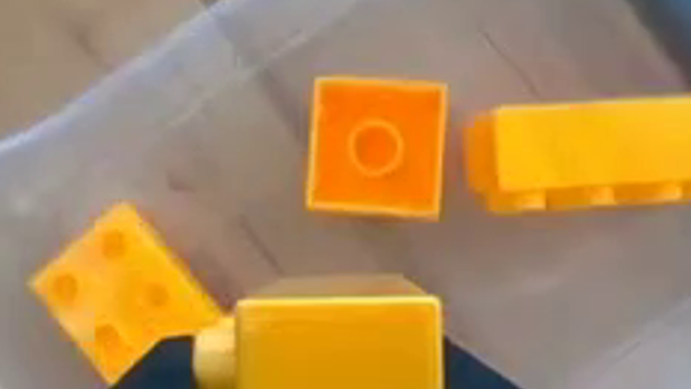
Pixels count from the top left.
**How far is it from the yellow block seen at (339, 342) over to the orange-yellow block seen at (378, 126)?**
I get 15.3 centimetres.

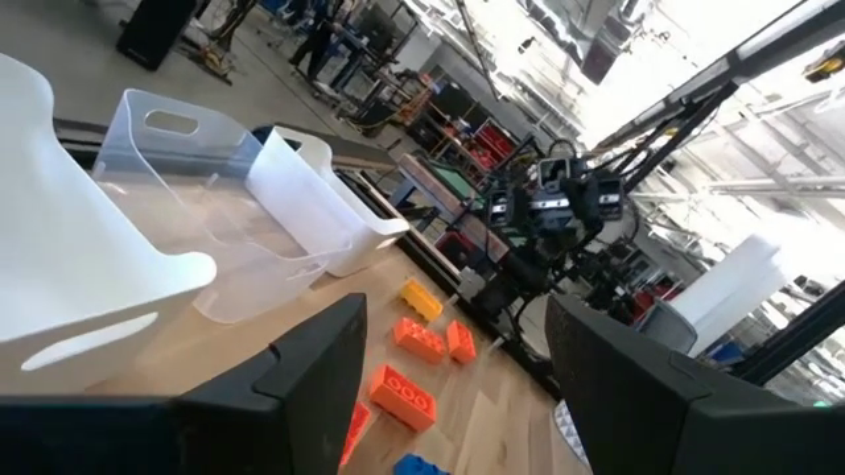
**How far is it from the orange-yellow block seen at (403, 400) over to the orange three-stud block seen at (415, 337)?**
I get 11.8 centimetres.

